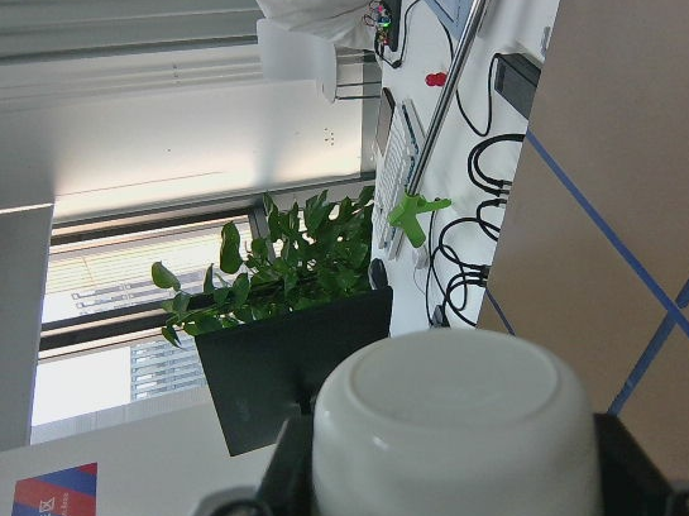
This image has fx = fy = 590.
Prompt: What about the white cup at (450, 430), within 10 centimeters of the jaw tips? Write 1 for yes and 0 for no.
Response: 1

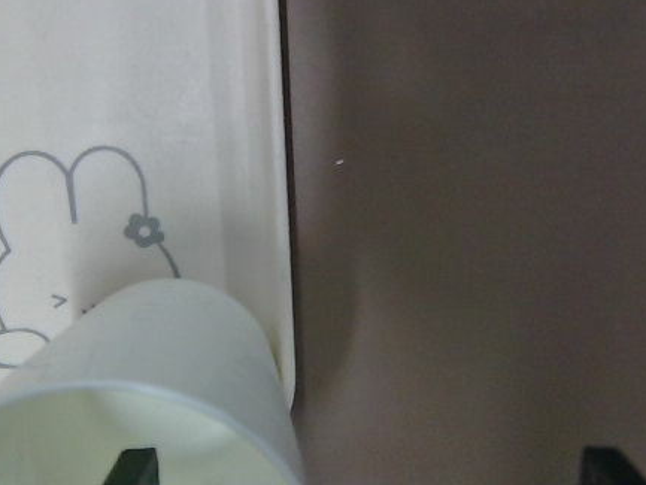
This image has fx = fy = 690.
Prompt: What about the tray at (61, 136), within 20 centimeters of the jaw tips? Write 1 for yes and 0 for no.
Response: 1

